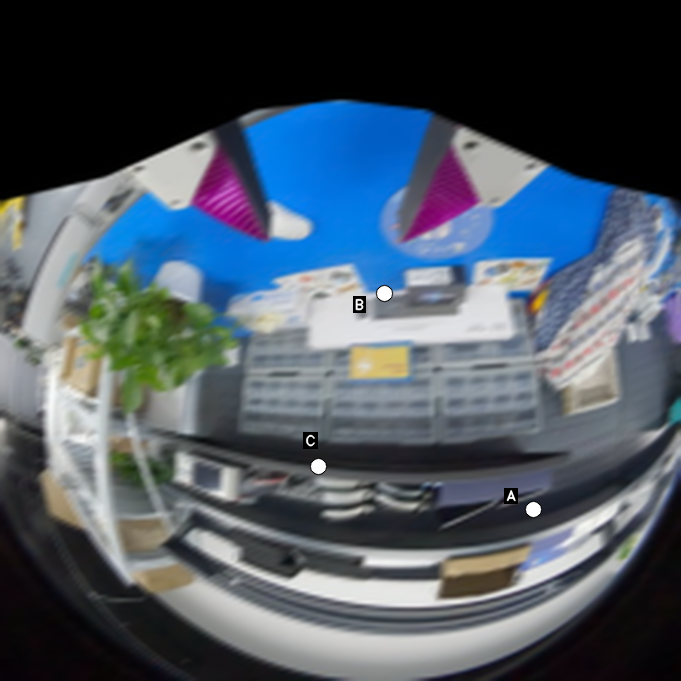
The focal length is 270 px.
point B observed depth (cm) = 67.9
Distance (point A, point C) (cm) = 69.6
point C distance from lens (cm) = 53.6
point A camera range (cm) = 51.4
